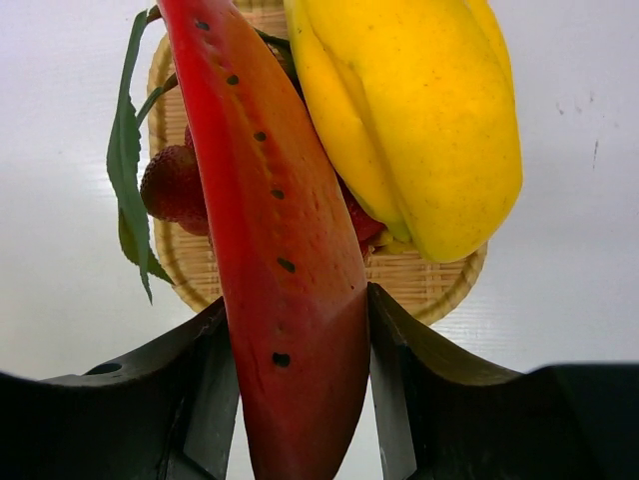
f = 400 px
1. Which of these is closer to the viewer: the point at x=386, y=451 or the point at x=529, y=214? Answer in JSON.
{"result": "point at x=386, y=451"}
2. Which of these is closer to the viewer: the yellow ridged fruit at x=409, y=110 or the point at x=44, y=354? Answer in JSON.
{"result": "yellow ridged fruit at x=409, y=110"}
3. Which of these is closer to the viewer: the point at x=525, y=176 or the point at x=393, y=456? Answer in JSON.
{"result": "point at x=393, y=456"}
4. Which of these is closer to the viewer: the point at x=600, y=338 or the point at x=256, y=183? Answer in JSON.
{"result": "point at x=256, y=183"}
5. Measure how far the point at x=44, y=354 and the yellow ridged fruit at x=409, y=110 are from each other. Answer in cm. A rough figure will do. Answer in JSON.
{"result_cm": 29}
